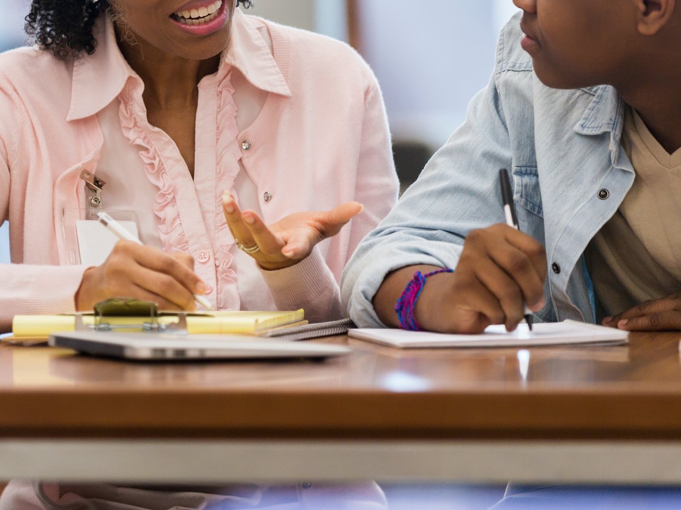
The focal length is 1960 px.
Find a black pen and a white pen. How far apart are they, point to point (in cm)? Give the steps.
Black pen: at (512, 220), depth ≈ 184.5 cm
White pen: at (135, 240), depth ≈ 185.5 cm
Difference across the image ≈ 35.5 cm
Depth difference = 185.5 - 184.5 = 1.0 cm
Total distance = sqrt(difference across the image^2 + depth difference^2) = sqrt(35.5^2 + 1.0^2) = 35.5 cm
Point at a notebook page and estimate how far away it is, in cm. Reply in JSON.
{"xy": [501, 336], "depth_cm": 170.5}
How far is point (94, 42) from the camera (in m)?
2.34
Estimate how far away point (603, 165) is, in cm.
191.2
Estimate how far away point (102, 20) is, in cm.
237.2
